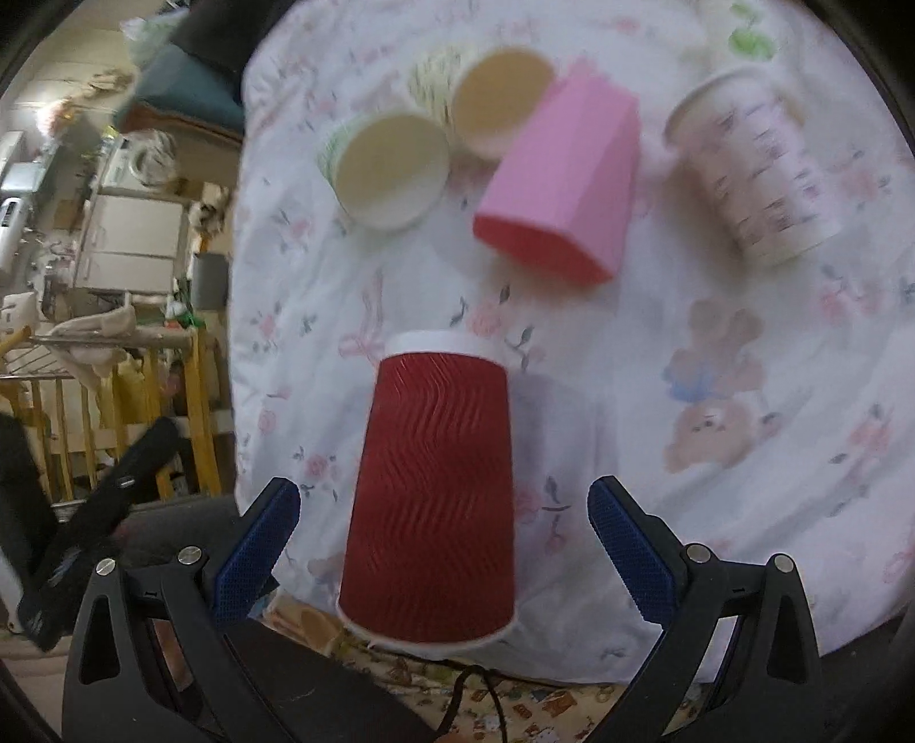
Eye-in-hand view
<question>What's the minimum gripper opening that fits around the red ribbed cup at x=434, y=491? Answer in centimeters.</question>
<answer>About 6.6 centimeters.</answer>
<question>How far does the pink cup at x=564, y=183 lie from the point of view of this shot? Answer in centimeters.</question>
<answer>About 10.8 centimeters.</answer>
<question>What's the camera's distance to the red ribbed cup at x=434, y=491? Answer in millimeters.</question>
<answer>About 124 millimeters.</answer>
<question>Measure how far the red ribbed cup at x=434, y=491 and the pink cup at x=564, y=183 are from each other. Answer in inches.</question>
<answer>About 4.8 inches.</answer>
